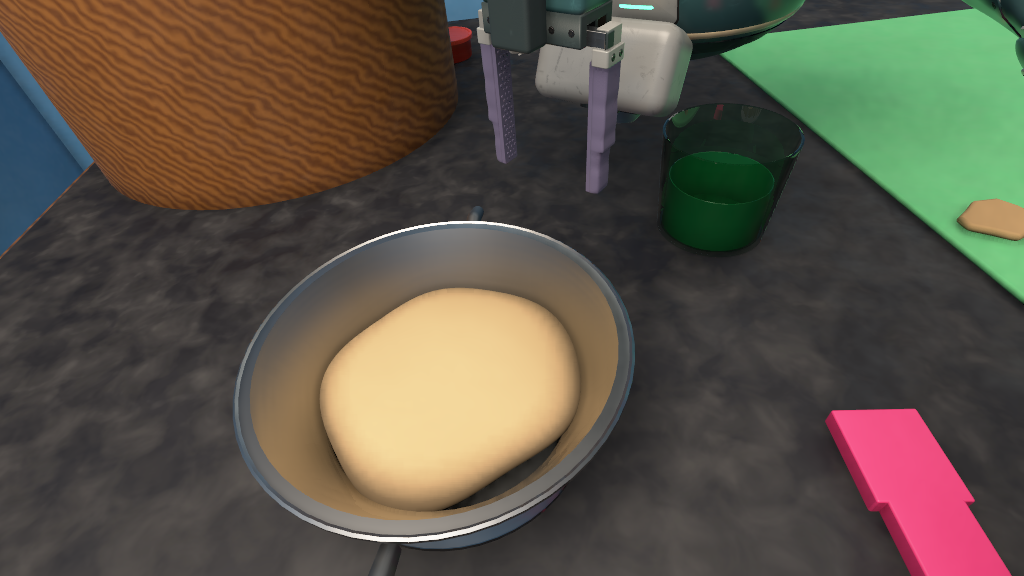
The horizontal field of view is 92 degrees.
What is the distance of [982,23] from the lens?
1063 millimetres

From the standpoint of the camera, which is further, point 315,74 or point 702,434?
point 315,74

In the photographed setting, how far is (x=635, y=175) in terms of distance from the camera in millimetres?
755

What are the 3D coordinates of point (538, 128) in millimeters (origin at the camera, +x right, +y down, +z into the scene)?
(47, -284, 889)

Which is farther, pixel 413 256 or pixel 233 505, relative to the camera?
pixel 413 256

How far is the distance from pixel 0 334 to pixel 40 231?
23.9 centimetres

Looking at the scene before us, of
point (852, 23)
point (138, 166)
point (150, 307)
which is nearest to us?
point (150, 307)

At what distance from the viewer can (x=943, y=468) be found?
388mm

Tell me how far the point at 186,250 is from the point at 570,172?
567 millimetres

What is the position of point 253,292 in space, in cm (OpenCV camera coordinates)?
(-32.4, 0.6, 62.6)

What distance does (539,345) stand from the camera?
0.44 metres

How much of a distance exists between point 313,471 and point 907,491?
0.45 m

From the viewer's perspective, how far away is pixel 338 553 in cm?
39.3

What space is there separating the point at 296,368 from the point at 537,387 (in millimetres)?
213

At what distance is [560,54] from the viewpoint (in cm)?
48.9

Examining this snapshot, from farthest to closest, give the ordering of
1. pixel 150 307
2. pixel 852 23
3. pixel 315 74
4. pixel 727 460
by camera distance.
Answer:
pixel 852 23 > pixel 315 74 > pixel 150 307 > pixel 727 460

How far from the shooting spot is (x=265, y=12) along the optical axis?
2.032ft

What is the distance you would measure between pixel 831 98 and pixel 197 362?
1038 millimetres

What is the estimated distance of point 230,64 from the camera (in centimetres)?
63.9

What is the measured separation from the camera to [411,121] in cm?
83.5

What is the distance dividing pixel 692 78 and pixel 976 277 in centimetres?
61.9

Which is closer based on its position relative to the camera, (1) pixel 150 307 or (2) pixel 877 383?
(2) pixel 877 383

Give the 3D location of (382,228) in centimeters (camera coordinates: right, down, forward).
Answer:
(-18.3, -8.4, 70.5)
